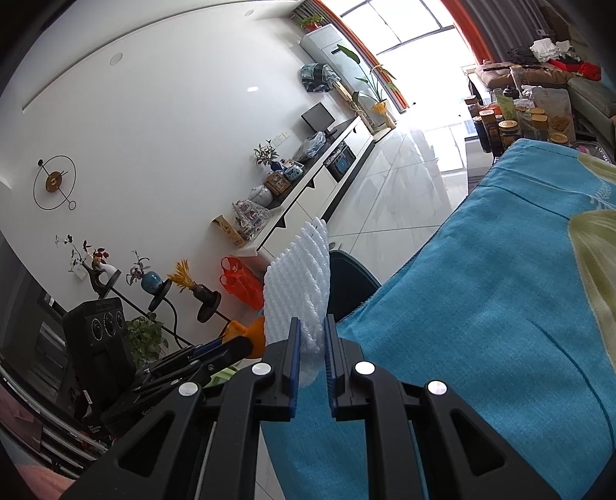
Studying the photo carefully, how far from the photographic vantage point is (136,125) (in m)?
1.219

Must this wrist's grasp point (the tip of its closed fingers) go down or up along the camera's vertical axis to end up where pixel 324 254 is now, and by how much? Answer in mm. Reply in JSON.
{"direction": "up", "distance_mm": 44}

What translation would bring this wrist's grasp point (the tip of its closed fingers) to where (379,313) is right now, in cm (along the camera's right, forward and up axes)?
(5.6, 5.8, -0.2)

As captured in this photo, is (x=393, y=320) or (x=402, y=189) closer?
(x=393, y=320)

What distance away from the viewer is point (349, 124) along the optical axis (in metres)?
2.228

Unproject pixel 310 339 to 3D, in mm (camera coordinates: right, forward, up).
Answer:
(0, 120, -38)

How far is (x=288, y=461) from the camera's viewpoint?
0.437 ft

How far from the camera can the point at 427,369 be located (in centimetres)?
13.0

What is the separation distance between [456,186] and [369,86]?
7.052 feet

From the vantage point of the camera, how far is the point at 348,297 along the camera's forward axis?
1.285ft

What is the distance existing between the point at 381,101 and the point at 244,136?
188.5cm

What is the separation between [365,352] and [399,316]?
0.037 metres

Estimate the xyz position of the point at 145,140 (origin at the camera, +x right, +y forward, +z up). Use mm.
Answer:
(-1257, 1288, 963)

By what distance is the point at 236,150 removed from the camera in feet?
5.838

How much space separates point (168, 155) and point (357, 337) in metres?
1.900

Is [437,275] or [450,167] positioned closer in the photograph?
[437,275]

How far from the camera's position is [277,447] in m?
0.148

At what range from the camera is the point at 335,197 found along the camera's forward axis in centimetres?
200.8

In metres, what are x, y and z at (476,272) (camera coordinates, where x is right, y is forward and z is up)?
(0.127, 0.148, -0.005)

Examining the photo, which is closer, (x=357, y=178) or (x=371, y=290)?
(x=371, y=290)

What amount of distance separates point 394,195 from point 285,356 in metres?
1.731

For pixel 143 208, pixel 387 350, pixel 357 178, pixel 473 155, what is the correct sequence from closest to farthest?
pixel 387 350 < pixel 473 155 < pixel 143 208 < pixel 357 178

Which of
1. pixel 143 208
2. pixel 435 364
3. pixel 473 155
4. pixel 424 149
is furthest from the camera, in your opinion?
pixel 424 149

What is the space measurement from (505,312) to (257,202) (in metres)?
1.848

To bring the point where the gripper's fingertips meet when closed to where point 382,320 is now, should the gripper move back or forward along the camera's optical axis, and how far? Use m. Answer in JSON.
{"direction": "forward", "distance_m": 0.050}

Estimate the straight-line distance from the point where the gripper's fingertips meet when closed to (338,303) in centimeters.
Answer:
29.2

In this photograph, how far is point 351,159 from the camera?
2.122m
